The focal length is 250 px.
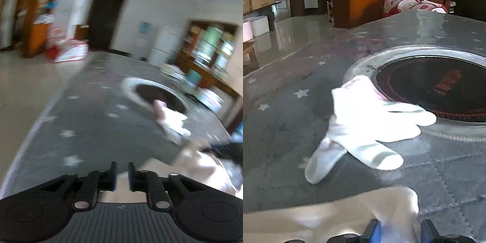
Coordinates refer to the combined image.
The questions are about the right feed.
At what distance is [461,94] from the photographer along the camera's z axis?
1.099 feet

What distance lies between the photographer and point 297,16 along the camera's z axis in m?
4.410

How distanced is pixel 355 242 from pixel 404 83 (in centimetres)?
30.3

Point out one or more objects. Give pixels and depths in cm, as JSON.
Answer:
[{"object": "round cooktop", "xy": [450, 91], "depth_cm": 34.1}, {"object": "cream garment", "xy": [274, 228], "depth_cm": 15.8}]

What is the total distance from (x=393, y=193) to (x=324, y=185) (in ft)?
0.242

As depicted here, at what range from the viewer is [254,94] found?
371 millimetres

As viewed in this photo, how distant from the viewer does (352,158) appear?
0.762 feet

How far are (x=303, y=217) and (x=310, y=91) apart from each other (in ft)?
0.739

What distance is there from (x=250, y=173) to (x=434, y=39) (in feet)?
1.585

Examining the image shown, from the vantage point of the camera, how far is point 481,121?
0.277 metres

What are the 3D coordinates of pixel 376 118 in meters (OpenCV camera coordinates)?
(0.012, -0.004, 0.253)

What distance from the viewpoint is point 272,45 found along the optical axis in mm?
2964

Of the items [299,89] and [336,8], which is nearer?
[299,89]

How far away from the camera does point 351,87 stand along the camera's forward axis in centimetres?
25.9

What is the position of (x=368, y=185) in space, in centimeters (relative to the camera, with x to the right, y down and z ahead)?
(0.3, 5.4, 20.4)

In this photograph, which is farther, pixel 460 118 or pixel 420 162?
pixel 460 118

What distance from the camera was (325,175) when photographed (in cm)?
21.6

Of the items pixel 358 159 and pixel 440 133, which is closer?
pixel 358 159
